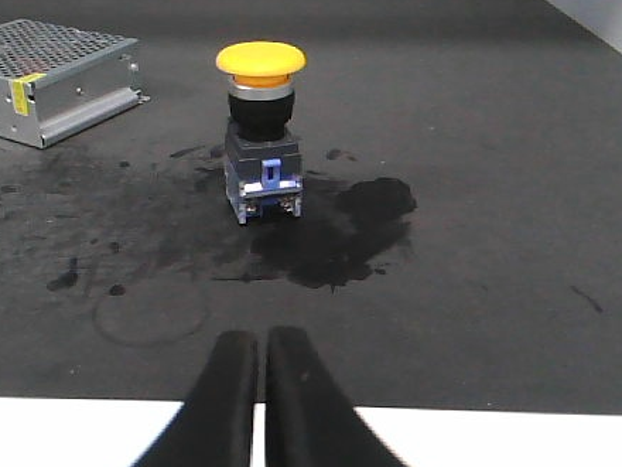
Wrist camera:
**What distance along the pointing axis separates the jaws from the yellow-capped push-button switch at pixel 256,62, in centimetres?**
19.9

